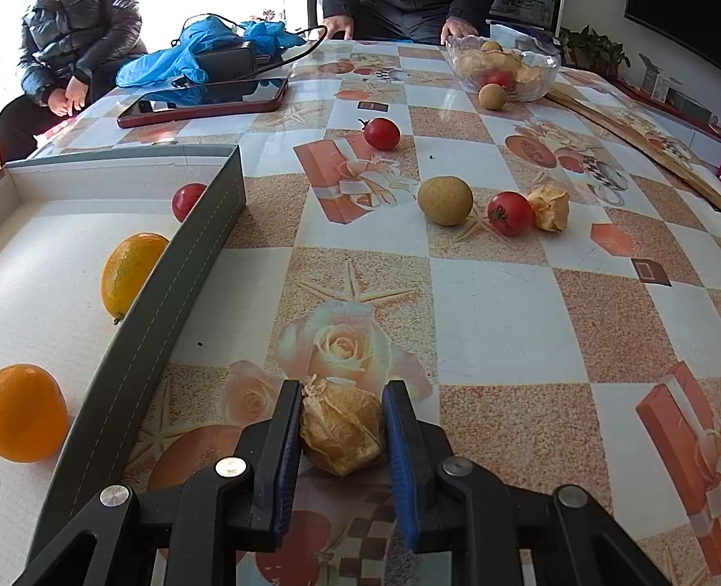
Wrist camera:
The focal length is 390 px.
Who is nearer to the camera, the surface at (540, 485) or the surface at (86, 301)?

surface at (540, 485)

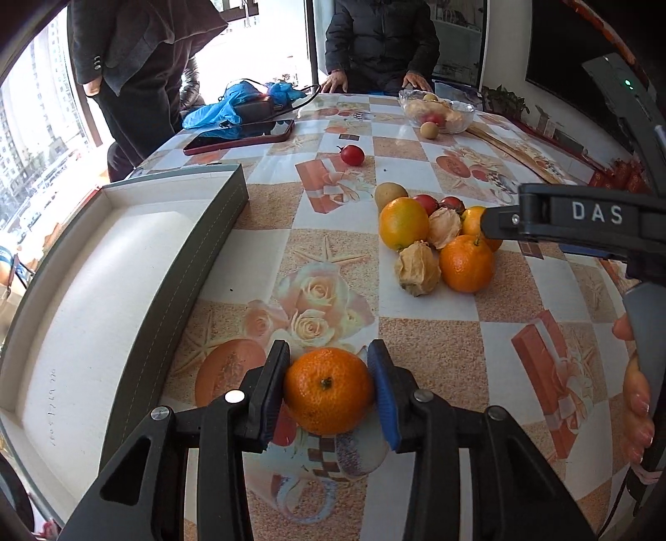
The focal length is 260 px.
Who is nearer to the camera, the surface at (353, 85) or the surface at (422, 167)?

surface at (422, 167)

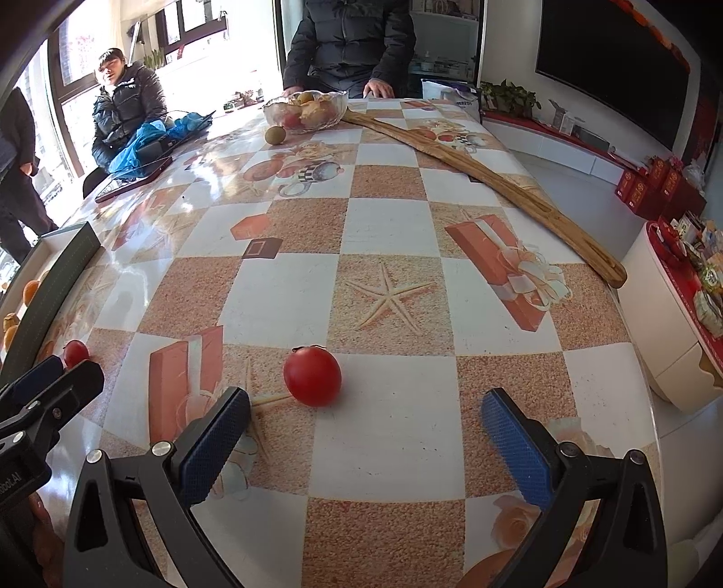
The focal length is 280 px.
Who is nearer to the camera, the surface at (462, 457) or the surface at (387, 300)?

surface at (462, 457)

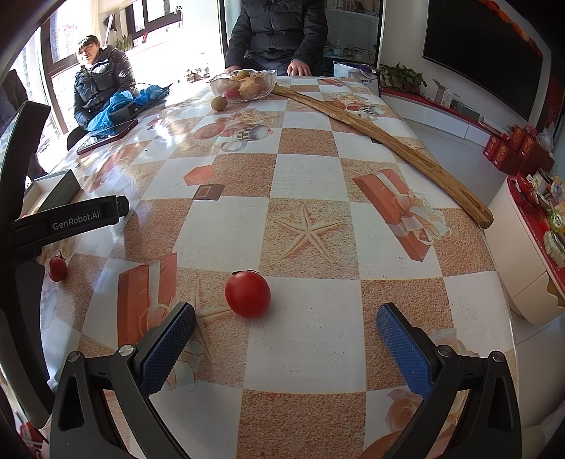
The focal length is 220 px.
Who is nearer to the camera, the surface at (356, 227) or the surface at (313, 318)?

surface at (313, 318)

